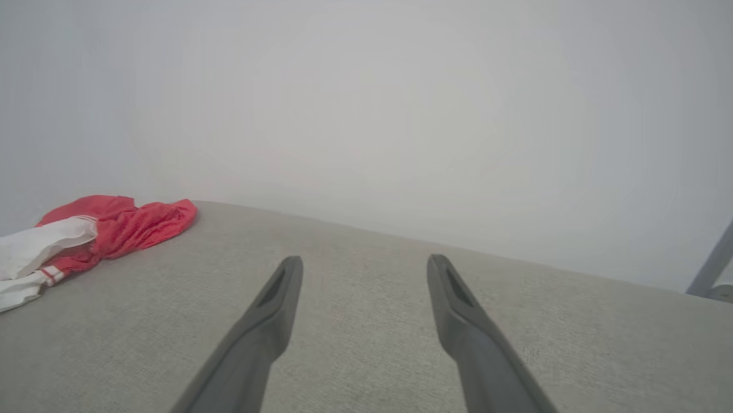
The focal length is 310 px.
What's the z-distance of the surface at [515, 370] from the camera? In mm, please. 64 millimetres.
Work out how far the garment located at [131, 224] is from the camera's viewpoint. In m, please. 0.442 metres.
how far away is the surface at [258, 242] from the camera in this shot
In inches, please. The depth is 17.6 inches.
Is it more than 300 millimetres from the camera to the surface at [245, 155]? Yes.
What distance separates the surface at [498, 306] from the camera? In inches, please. Looks like 12.4 inches.
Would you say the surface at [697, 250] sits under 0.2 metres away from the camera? No.
